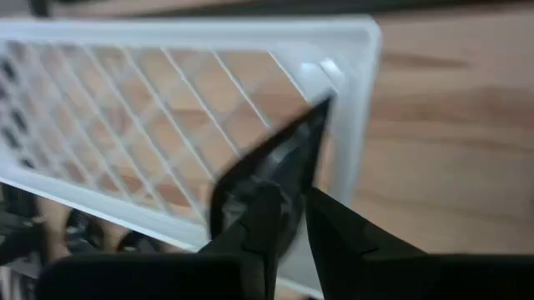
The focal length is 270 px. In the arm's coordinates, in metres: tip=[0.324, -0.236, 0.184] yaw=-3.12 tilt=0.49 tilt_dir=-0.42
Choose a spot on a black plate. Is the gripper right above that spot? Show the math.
Black plate: pixel (271, 170)
Going straight down, the gripper lands at: (301, 193)
Offset right in the image ≈ -0.013 m
Offset up in the image ≈ 0.009 m
Image right, in the arm's axes = (cos(yaw), sin(yaw)) = (cos(-3.12), sin(-3.12)) = (-1.000, -0.022)
Image up, in the arm's axes = (-sin(yaw), cos(yaw)) = (0.022, -1.000)
Move = offset right × image right + offset up × image up = -0.013 × (-1.000, -0.022) + 0.009 × (0.022, -1.000) = (0.013, -0.009) m
Target = tip + move = (0.324, -0.236) + (0.013, -0.009) = (0.337, -0.245) m
Length of the move = √(0.013² + (-0.009)²) = 0.016 m
Lined up (within 0.02 m)? 0.016 < 0.02, so yes
